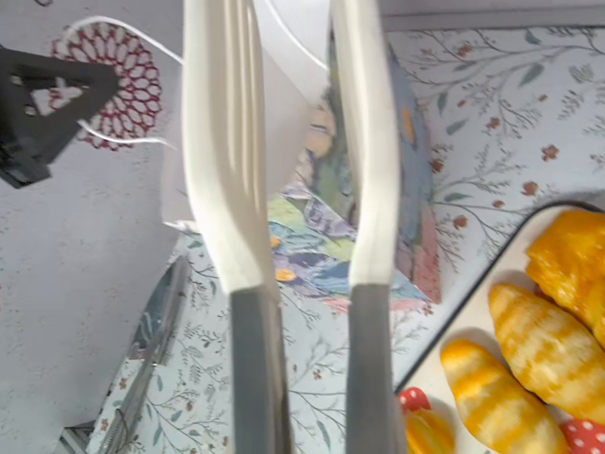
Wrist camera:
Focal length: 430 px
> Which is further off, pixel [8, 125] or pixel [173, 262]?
Pixel [173, 262].
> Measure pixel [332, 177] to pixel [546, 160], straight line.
0.289 m.
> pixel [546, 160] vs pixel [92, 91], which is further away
Pixel [546, 160].
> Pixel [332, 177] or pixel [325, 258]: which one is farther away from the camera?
Pixel [325, 258].
